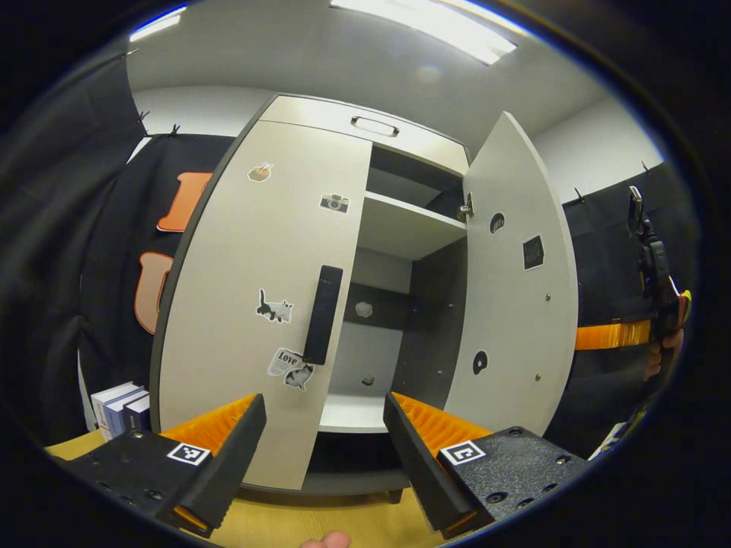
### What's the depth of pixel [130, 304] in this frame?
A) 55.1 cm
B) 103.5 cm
A

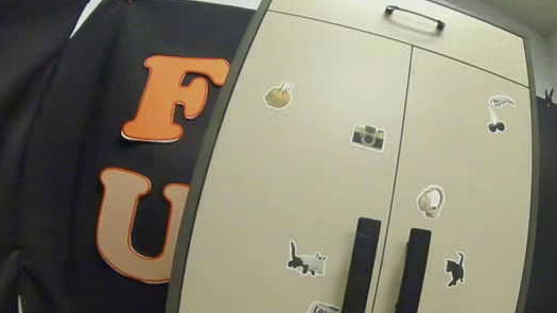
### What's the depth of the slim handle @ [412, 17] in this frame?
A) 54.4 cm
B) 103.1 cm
A

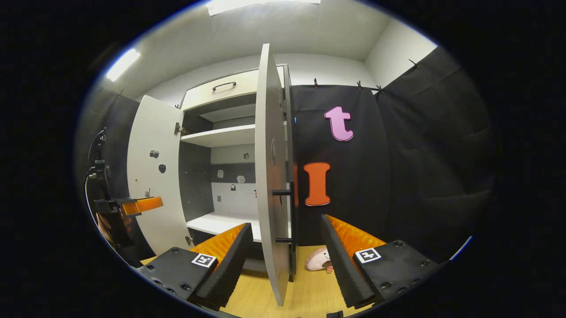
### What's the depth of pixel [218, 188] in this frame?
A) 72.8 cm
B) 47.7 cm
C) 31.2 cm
A

